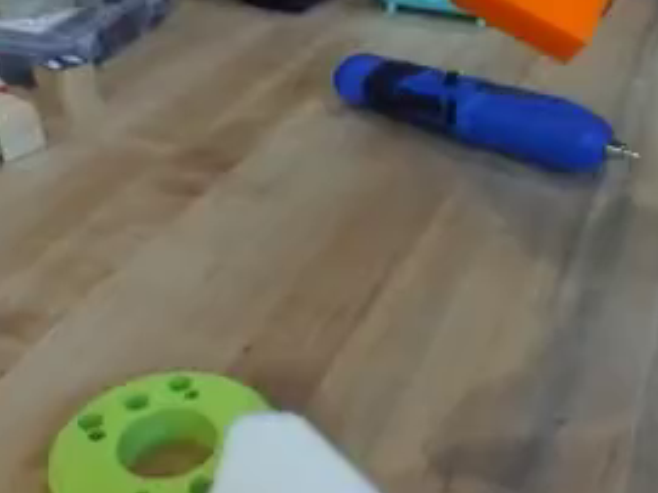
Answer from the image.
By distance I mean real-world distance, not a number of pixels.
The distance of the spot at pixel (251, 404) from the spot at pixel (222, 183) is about 223 mm.
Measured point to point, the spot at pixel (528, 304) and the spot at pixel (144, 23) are 456 mm apart.
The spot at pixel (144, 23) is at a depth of 775 mm.
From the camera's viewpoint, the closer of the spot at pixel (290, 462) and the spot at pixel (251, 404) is the spot at pixel (290, 462).
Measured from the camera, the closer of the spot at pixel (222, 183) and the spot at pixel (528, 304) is the spot at pixel (528, 304).
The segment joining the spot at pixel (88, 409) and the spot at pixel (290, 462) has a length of 224 mm.
